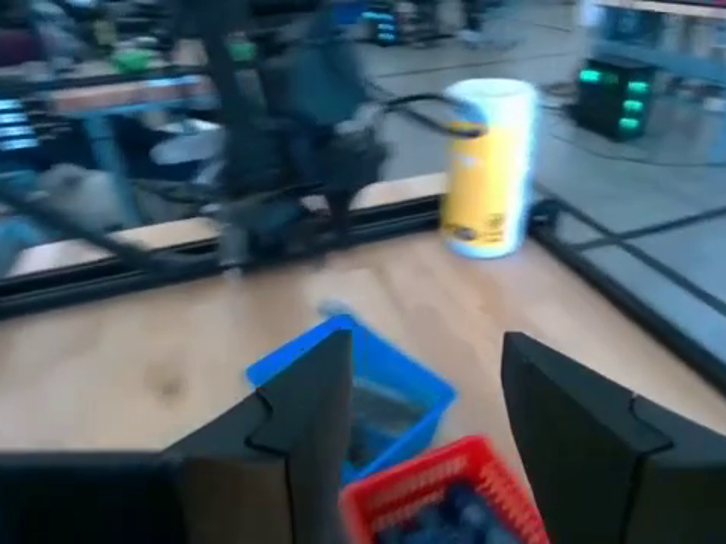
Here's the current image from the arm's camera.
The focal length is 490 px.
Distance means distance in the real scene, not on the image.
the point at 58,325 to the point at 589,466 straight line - 0.667 m
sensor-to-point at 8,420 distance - 0.483 m
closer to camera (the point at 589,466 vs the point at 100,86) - The point at 589,466
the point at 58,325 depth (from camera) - 0.603 m
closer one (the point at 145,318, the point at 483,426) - The point at 483,426
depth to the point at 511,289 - 0.600 m
